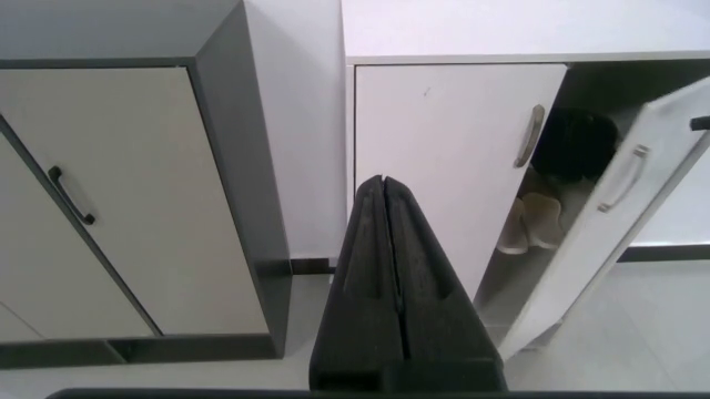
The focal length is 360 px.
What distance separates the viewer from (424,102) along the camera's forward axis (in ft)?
1.479

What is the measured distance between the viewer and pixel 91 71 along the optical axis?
41.4 cm

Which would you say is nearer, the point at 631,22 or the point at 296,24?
the point at 631,22

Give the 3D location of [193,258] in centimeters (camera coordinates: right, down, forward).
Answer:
(-28.3, 9.7, 64.0)

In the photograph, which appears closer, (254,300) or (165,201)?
(165,201)

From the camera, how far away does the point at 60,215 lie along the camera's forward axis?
56.0 cm

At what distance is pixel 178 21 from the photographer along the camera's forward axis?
0.507 metres

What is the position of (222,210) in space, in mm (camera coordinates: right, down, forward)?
(-205, 9, 566)

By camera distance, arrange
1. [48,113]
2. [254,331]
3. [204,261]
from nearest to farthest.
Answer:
[48,113] → [204,261] → [254,331]

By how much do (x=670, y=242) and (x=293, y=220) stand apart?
3.845 ft

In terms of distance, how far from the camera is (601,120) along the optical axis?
24.75 inches

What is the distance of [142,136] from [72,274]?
1.212ft

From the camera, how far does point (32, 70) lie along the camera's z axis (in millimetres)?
412

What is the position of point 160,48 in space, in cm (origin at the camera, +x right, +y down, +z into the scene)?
(-23.1, -18.7, 43.1)

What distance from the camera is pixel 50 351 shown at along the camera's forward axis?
87.7 cm

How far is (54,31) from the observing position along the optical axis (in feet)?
1.563

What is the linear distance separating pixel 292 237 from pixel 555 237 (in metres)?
0.648

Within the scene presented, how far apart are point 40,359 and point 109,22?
0.860 metres

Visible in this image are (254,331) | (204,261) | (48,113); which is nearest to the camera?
(48,113)

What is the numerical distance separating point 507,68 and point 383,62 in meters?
0.147

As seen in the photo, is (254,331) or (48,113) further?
(254,331)

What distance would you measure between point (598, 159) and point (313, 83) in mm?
527

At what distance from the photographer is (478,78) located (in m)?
0.431
